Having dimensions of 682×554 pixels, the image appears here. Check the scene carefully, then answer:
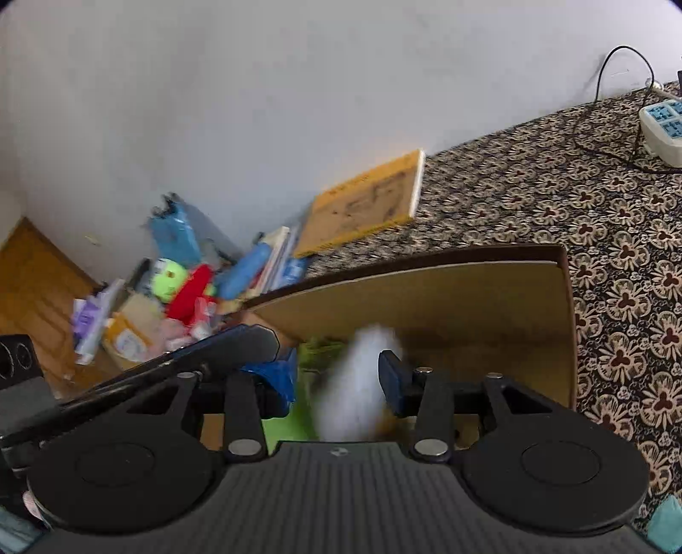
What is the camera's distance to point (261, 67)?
46.2cm

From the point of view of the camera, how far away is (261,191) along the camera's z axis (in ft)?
2.38

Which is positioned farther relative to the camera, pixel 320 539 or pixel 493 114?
pixel 493 114

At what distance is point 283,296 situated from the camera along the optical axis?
1.040 feet

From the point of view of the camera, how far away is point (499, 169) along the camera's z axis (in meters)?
0.38

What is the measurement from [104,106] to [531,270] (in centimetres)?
99.2

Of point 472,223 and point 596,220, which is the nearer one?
point 596,220

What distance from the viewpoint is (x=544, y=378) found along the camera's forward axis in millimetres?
198

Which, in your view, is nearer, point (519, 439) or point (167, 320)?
point (519, 439)

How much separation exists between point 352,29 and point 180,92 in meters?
0.40

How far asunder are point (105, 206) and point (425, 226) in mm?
1230

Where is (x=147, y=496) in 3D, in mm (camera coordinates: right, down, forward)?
(-33, 38, 38)

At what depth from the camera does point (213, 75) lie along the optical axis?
492 millimetres

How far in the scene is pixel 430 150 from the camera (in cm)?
51.4

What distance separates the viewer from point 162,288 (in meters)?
0.78

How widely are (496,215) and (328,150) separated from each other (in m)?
0.36

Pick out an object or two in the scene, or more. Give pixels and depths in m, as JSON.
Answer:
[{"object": "cardboard box", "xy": [489, 307], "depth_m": 0.210}]

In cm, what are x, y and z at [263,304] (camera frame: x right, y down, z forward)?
(-8.4, 2.9, 33.7)
